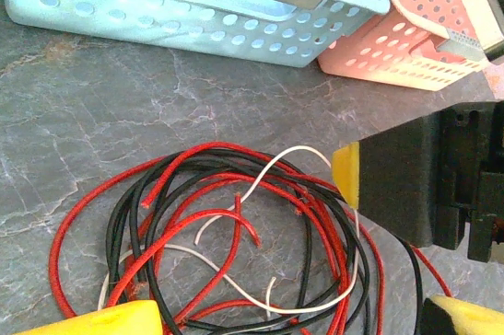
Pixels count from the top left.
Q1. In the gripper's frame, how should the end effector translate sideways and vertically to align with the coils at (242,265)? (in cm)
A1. 2.6 cm left and 5.6 cm down

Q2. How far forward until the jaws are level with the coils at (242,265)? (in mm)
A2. Roughly 90 mm

